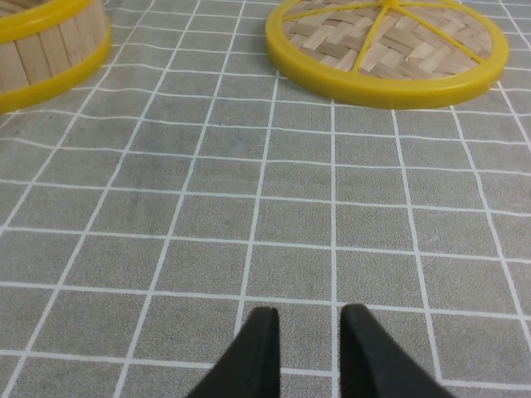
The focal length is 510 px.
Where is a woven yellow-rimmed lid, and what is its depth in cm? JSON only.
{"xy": [388, 54], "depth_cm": 43.3}
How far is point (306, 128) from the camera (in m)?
0.392
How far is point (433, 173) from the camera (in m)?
0.354
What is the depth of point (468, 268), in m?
0.290
